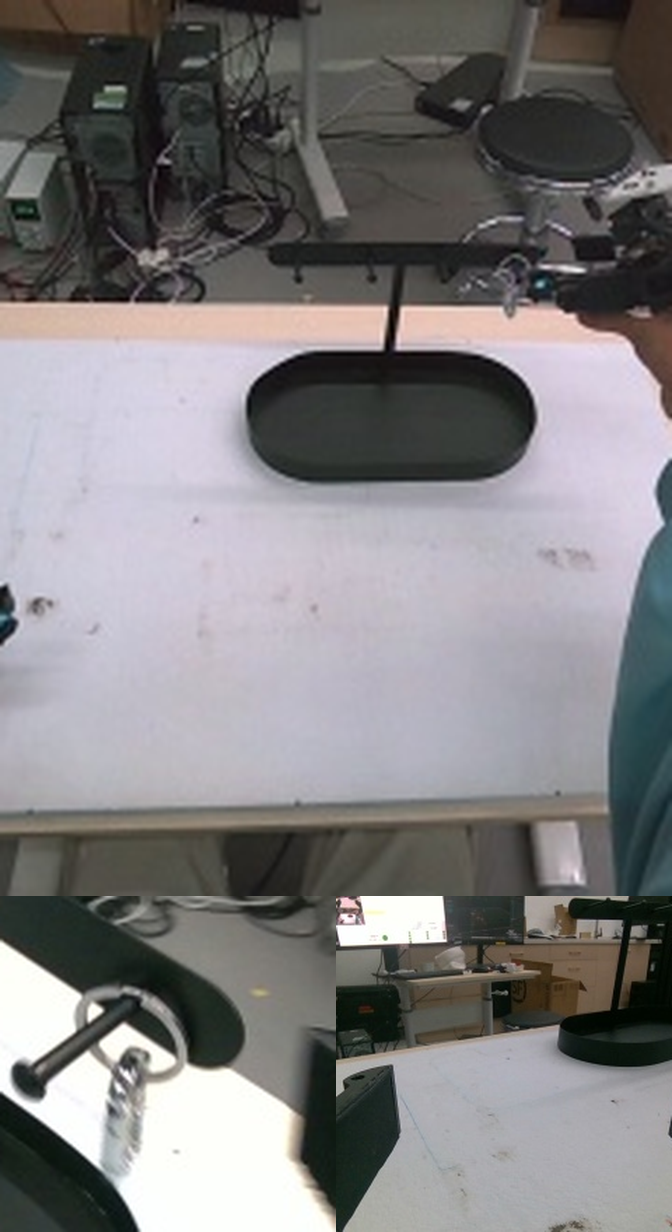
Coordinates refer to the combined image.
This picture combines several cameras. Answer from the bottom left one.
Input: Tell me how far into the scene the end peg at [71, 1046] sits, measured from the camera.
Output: 13.4 centimeters
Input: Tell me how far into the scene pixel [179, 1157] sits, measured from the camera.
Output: 34.2 centimeters
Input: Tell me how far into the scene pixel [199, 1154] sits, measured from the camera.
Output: 34.8 centimeters
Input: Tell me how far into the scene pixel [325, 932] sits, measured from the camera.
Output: 159.5 centimeters
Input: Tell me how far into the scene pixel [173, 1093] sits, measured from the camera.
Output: 37.7 centimeters
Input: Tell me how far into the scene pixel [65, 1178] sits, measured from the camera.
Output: 30.3 centimeters
